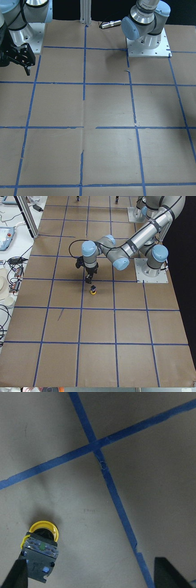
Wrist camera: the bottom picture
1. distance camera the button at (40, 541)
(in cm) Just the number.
21.9
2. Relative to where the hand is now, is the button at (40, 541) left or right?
left
